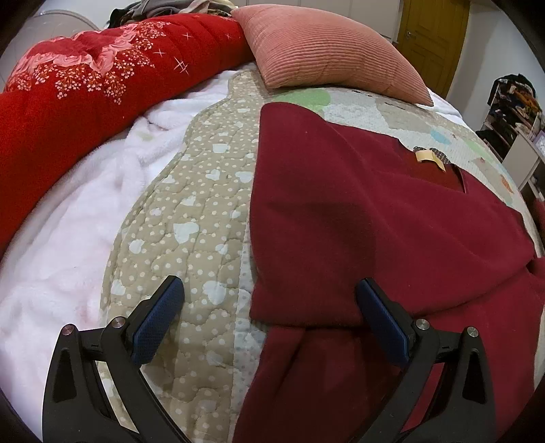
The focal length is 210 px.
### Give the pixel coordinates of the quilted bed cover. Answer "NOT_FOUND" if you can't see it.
(204, 204)

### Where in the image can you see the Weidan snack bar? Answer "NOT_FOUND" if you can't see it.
NOT_FOUND

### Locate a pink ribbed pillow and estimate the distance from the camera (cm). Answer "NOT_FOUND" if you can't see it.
(326, 47), 23.1 centimetres

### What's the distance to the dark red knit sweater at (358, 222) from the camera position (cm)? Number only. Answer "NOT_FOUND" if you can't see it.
12.3

